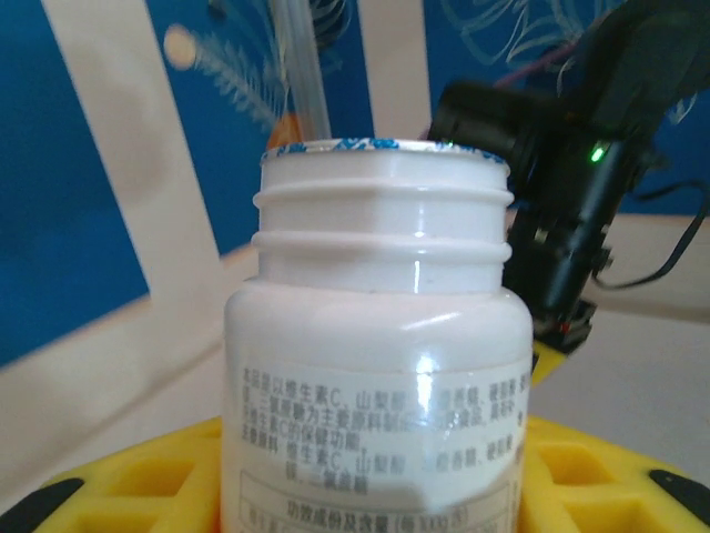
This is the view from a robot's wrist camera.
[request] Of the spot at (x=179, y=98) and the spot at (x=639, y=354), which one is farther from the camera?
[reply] the spot at (x=179, y=98)
